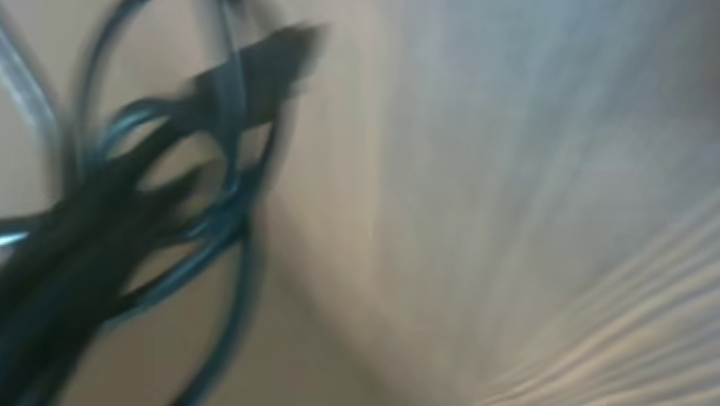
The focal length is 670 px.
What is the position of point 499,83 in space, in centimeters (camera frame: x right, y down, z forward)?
(4.7, -4.0, 22.4)

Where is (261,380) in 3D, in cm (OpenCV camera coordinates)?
(-12.2, 22.2, 84.3)

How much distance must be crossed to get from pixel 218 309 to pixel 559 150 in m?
0.725

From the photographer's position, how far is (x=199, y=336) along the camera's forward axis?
869mm

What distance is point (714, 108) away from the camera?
0.517 feet

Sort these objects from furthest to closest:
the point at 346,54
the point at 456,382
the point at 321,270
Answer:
the point at 321,270 > the point at 456,382 > the point at 346,54

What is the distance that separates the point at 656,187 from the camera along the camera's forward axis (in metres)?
0.192

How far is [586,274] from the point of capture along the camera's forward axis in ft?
0.835

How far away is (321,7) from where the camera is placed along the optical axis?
29.7cm

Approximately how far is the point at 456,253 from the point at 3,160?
22.36 inches

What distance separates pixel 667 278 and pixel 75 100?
2.193 feet

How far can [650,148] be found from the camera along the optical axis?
18.3 centimetres

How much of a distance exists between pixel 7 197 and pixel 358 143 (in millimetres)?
559

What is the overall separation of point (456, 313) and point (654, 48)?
0.272 metres

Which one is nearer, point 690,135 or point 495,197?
point 690,135

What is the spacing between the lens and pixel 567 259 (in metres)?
0.260

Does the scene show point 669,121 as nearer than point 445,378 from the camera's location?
Yes

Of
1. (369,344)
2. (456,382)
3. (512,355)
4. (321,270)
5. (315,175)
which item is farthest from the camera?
(369,344)

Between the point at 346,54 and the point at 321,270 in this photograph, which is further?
the point at 321,270

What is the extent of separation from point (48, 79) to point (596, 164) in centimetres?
62.7

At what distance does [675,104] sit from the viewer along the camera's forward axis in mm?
167

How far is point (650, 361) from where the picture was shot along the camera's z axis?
256 mm

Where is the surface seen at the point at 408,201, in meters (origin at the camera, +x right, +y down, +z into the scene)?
(0.026, 0.000, 0.356)
